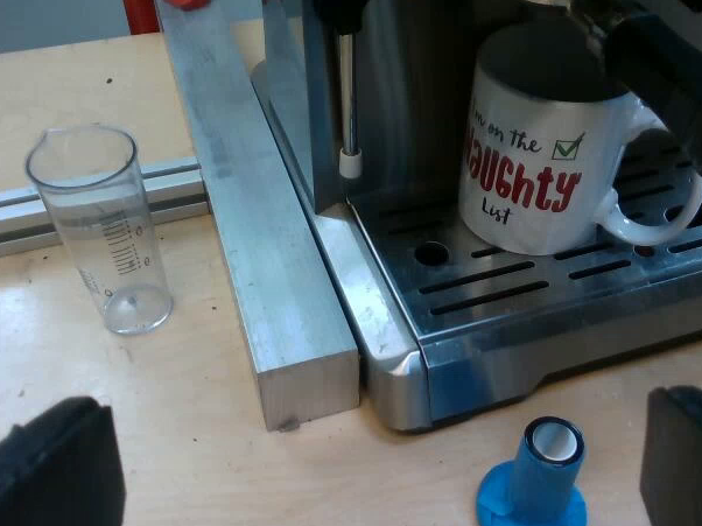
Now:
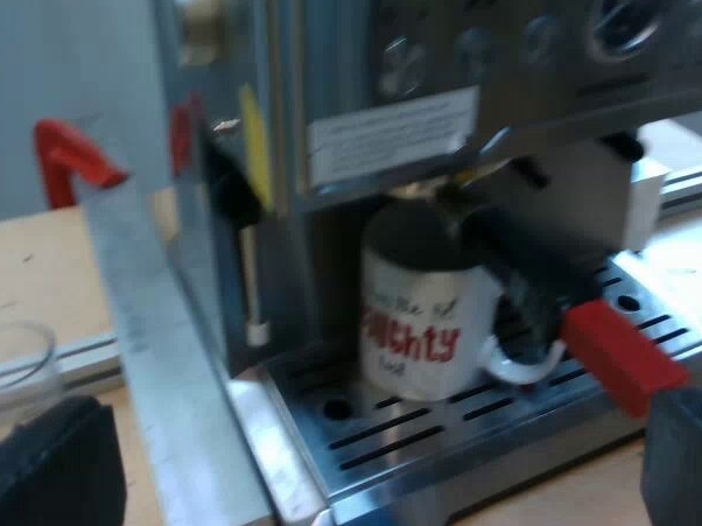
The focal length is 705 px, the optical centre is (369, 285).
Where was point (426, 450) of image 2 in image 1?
[525, 305]
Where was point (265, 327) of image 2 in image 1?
[358, 158]
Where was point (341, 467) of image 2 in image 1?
[432, 311]
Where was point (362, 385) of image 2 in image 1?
[458, 232]
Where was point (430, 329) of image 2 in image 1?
[546, 171]
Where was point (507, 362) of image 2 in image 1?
[627, 221]
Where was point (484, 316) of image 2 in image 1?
[610, 163]
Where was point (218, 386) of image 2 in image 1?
[304, 220]
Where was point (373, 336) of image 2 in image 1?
[478, 176]
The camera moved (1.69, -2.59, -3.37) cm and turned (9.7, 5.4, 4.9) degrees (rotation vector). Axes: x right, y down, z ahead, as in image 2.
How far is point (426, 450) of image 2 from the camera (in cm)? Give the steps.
Match in image 1: (525, 305)
Lens distortion: small
With the camera's turn undone = (525, 305) rotated by (-9.7, -5.4, -4.9) degrees = (465, 414)
Disparity in x = 465 - 426 = 39 px
Pixels from centre = 465 - 369 = 96 px
Depth = (focal length × move right - pixels from centre × move ahead) / disparity = (705 × 1.69 - 96 × (-3.37)) / 39 = (1191.45 - (-323.52)) / 39 = 1514.97 / 39 = 38.8 cm
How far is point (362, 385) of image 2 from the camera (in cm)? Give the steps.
Match in image 1: (458, 232)
Lens distortion: small
With the camera's turn undone = (458, 232) rotated by (-9.7, -5.4, -4.9) degrees = (391, 347)
Disparity in y = 347 - 385 = -38 px
Pixels from centre = 347 - 285 = 62 px
Depth = (focal length × move down - pixels from centre × move ahead) / disparity = (705 × (-2.59) - 62 × (-3.37)) / (-38) = (-1825.95 - (-208.94)) / (-38) = -1617.01 / (-38) = 42.6 cm
